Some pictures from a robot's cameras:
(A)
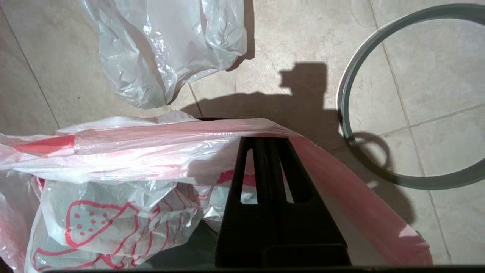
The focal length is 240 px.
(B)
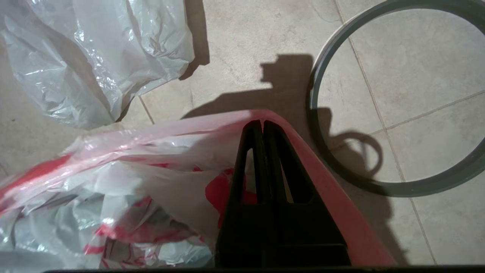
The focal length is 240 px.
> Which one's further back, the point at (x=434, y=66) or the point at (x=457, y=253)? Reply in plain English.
Of the pair the point at (x=434, y=66) and the point at (x=457, y=253), the one farther out is the point at (x=457, y=253).
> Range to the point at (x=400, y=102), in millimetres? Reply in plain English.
The distance from the camera to the point at (x=400, y=102) comes out to 293 millimetres.
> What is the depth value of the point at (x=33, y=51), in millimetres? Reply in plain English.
From the viewpoint of this photo, the point at (x=33, y=51) is 270 millimetres away.
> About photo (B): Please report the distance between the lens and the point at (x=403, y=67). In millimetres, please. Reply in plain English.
The point at (x=403, y=67) has a depth from the camera of 280 millimetres.
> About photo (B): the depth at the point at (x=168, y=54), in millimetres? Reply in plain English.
The point at (x=168, y=54) lies at roughly 240 millimetres from the camera.
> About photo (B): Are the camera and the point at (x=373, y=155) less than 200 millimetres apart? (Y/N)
N
